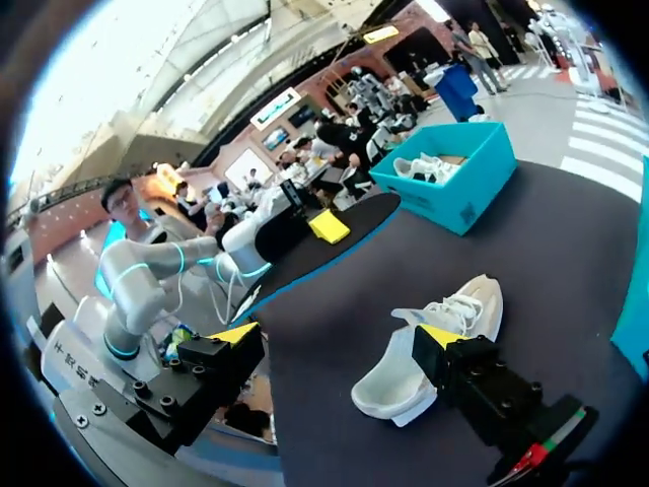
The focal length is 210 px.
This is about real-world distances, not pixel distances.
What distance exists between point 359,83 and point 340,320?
4.769 metres

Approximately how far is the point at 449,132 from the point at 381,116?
4.341 metres

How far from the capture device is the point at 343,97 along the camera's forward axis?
19.851ft

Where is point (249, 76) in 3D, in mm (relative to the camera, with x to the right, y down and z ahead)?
(-2748, -5350, 4551)

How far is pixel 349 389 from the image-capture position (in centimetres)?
36.7

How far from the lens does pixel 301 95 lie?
586.0 centimetres

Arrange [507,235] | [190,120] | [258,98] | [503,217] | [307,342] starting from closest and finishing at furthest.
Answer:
[507,235] < [503,217] < [307,342] < [190,120] < [258,98]

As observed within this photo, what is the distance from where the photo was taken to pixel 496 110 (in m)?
2.034

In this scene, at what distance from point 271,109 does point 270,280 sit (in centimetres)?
767.7

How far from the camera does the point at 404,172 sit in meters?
0.631

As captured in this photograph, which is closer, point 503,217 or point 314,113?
point 503,217

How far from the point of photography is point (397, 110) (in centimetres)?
371.1

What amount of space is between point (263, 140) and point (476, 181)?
732.4cm

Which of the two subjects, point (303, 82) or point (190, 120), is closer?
point (190, 120)

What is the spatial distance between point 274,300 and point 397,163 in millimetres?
702

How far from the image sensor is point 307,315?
0.634 metres

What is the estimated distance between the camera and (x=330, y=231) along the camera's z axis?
20.7 cm

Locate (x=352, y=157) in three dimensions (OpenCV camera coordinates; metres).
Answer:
(0.128, -0.865, 1.883)

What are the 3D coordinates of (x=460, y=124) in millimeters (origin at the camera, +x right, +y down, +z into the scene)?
(367, -377, 484)

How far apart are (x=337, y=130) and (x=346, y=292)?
1.778m

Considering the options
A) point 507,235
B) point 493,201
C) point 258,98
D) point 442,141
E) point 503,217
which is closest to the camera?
point 507,235

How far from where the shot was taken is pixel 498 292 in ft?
0.840
